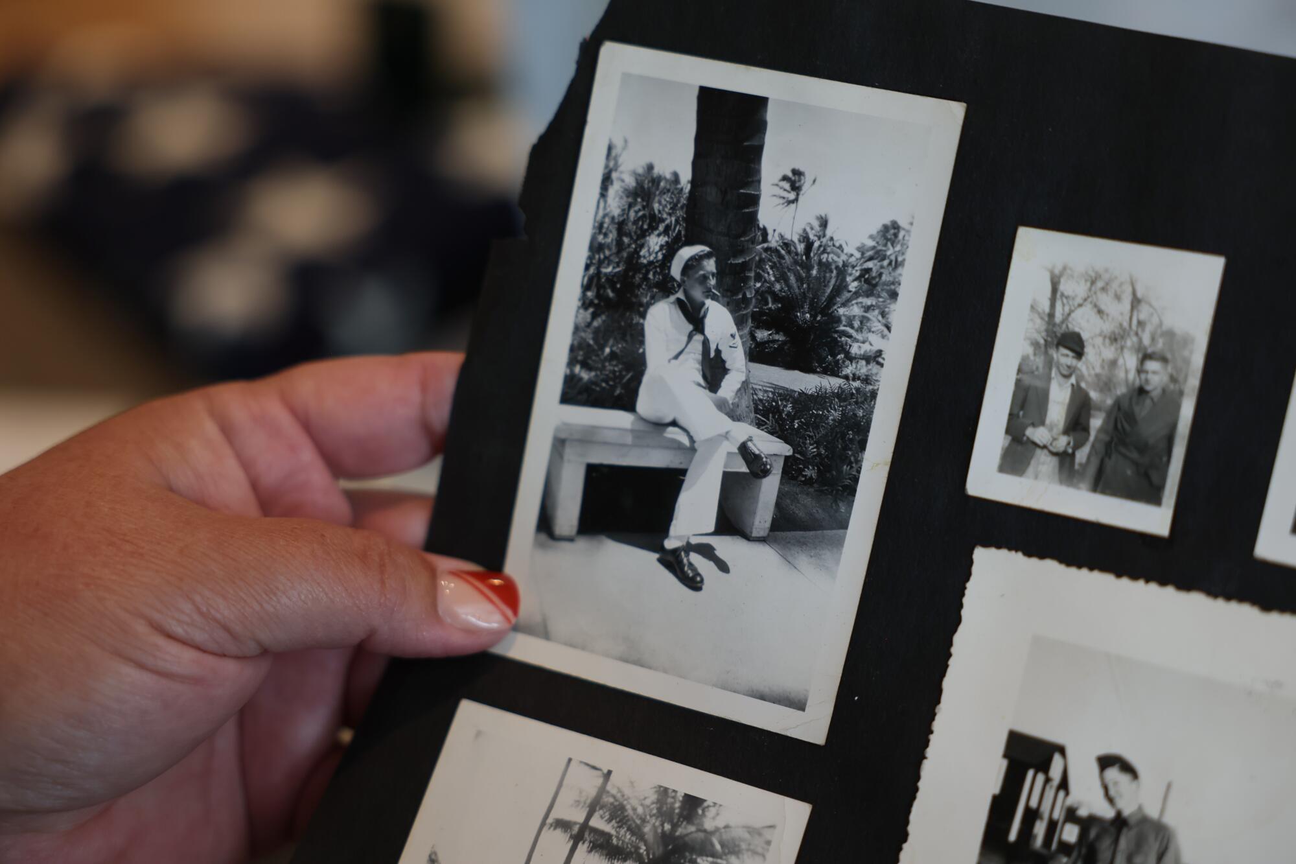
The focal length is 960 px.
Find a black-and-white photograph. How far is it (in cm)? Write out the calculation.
Location: (726, 378)
Edge pixels: (669, 699), (777, 77)
Apparent size = sqrt((777 - 669)^2 + (699 - 77)^2) = 631 px
Real size ≈ 11.2 cm
Distance = focal length * real size / apparent size = 960 * 11.2 / 631 = 17.0 cm
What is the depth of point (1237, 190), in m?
0.154
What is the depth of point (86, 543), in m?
0.161
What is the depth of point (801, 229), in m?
0.167
